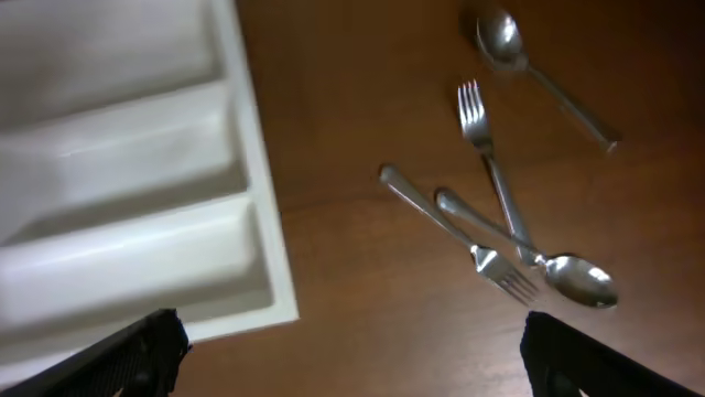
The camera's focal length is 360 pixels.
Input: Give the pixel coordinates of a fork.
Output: column 490, row 165
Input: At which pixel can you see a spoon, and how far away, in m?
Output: column 530, row 66, 0.368 m
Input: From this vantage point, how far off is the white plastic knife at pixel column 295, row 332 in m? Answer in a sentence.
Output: I can't spot any white plastic knife.
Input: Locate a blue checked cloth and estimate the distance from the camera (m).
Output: This image doesn't seem to have a blue checked cloth in it.
